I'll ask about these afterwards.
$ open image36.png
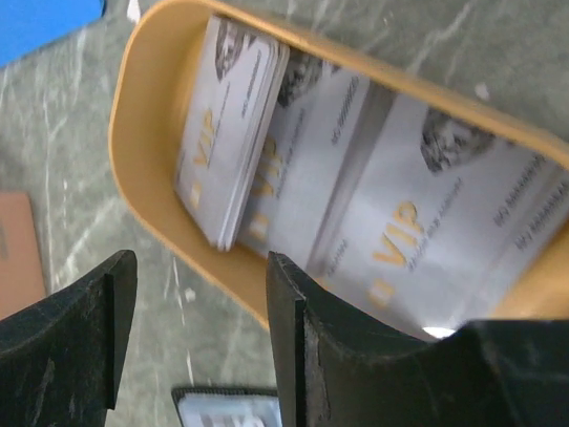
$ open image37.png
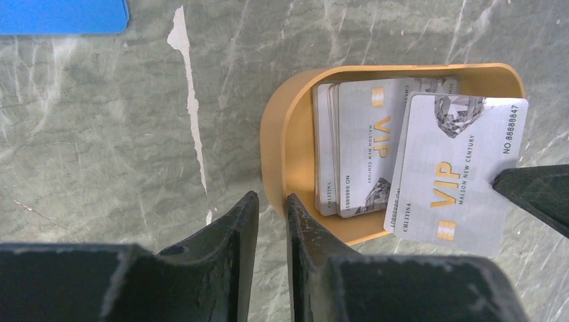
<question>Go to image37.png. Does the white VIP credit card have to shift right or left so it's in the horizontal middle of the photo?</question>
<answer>left</answer>
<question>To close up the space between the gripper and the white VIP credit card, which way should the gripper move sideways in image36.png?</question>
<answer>right</answer>
